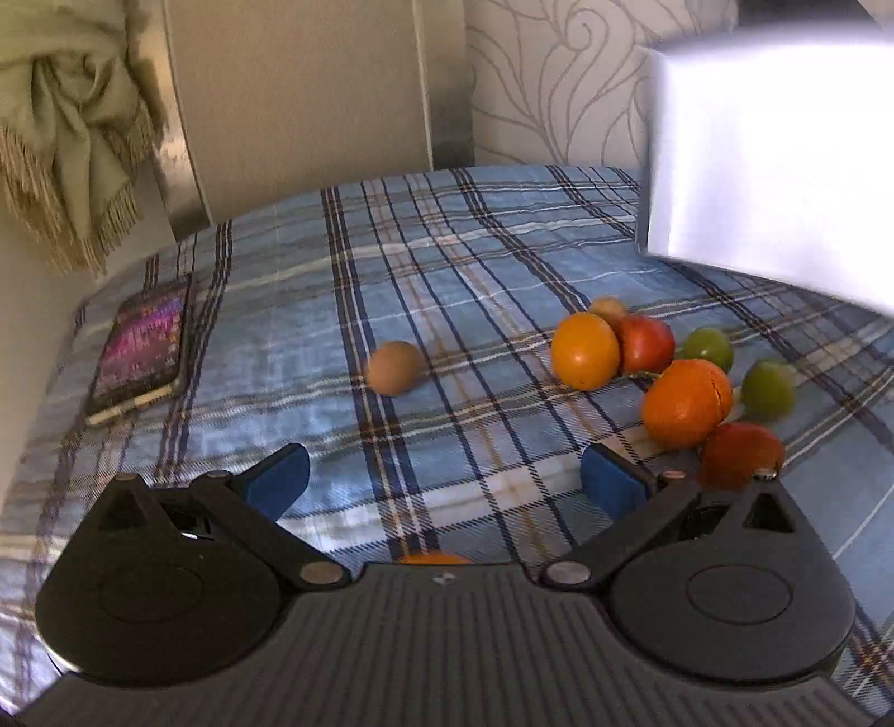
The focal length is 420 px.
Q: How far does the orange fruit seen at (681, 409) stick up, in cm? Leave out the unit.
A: 3.3
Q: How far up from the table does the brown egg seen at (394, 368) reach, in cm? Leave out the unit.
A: 1.9
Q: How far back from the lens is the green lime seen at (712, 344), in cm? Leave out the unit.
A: 17.0
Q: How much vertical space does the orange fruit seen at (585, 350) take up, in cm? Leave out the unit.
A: 2.6
